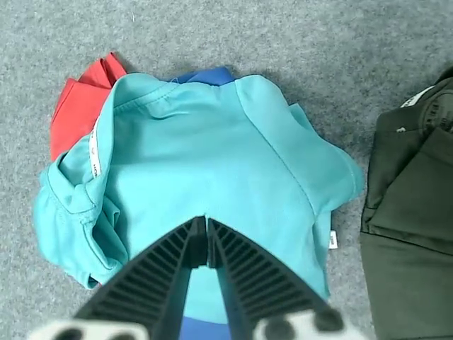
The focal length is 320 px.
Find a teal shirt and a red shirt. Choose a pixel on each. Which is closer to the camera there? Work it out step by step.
Teal shirt: pixel (212, 155), depth ≈ 19.9 cm
Red shirt: pixel (78, 103), depth ≈ 29.9 cm
Compare the depths: 19.9 < 29.9
Closer to the camera: teal shirt
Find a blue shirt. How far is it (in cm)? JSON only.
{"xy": [205, 74], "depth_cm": 26.9}
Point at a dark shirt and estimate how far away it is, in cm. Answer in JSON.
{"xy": [418, 212], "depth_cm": 24.6}
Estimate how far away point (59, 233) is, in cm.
22.1
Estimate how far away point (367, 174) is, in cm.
26.1
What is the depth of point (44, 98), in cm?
35.0
